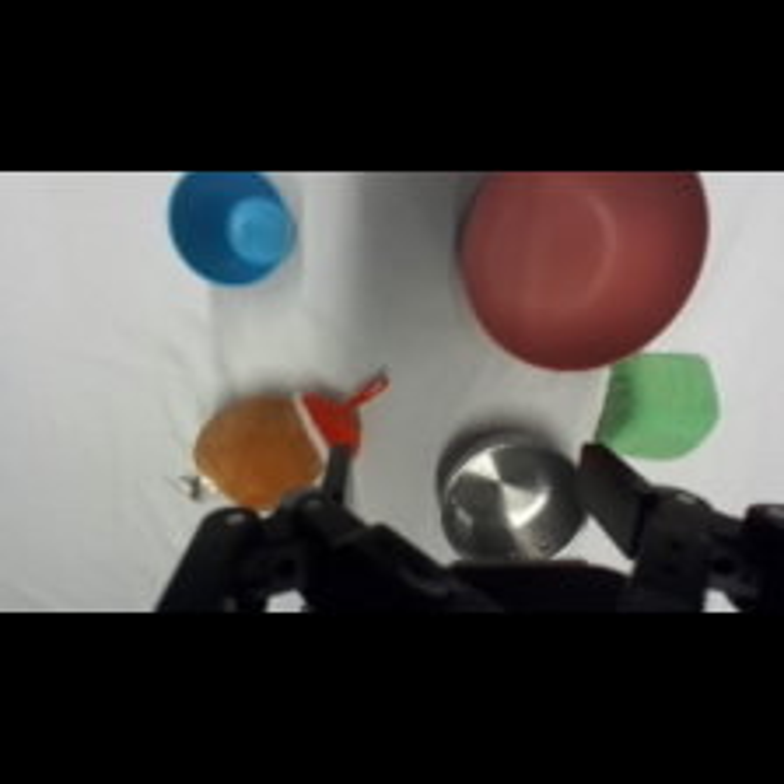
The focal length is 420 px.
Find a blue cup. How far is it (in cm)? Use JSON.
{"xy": [232, 225], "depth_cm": 35.0}
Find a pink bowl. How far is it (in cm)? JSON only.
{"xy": [582, 264], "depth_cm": 36.4}
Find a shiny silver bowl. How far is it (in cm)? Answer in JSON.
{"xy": [509, 498], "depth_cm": 41.6}
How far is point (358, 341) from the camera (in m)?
0.384
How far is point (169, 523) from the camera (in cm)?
43.8
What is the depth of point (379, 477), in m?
0.425
